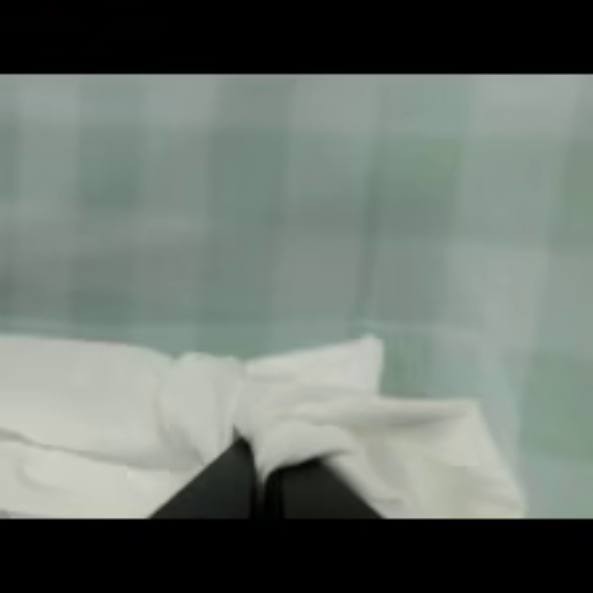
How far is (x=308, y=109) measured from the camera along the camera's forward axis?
0.914 ft

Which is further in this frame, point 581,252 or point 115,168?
point 115,168

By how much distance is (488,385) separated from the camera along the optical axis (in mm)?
261

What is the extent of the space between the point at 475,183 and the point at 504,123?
26mm

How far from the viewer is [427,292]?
0.876 feet

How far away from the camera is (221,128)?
0.29 m

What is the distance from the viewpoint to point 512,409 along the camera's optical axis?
25.9cm

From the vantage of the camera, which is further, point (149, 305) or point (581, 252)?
point (149, 305)

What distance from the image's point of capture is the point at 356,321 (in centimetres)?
28.0

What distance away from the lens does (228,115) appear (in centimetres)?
29.2

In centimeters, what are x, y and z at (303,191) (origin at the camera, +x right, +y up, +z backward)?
(2.1, 6.5, -28.3)

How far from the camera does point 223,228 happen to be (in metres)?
0.30

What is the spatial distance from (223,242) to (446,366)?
0.12 metres

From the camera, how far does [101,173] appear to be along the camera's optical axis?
0.32 m

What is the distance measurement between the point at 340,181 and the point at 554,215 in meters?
0.09

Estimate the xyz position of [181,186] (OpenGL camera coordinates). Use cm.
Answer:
(-3.8, 7.2, -30.4)

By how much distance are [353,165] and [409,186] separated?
27mm

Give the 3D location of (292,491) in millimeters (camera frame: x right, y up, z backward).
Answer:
(9, -39, -147)

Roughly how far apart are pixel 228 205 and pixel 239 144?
2.9 cm

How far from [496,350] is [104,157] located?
8.54 inches
